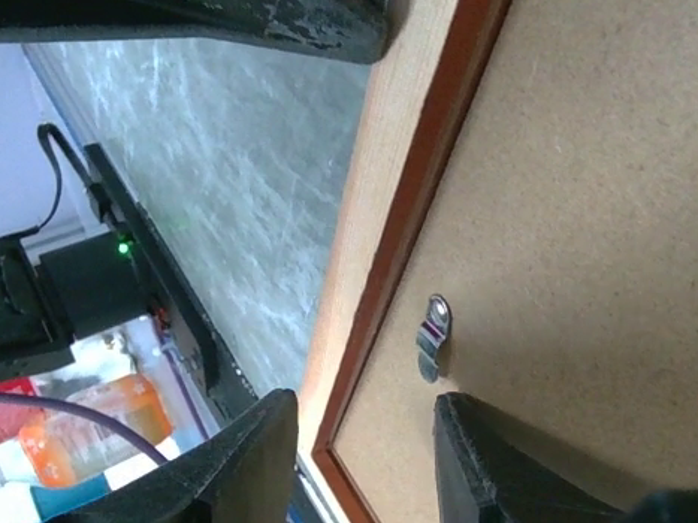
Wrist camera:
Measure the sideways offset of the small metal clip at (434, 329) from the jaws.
Right by 1.5 cm.
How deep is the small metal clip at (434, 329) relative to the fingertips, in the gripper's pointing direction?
1.0 cm.
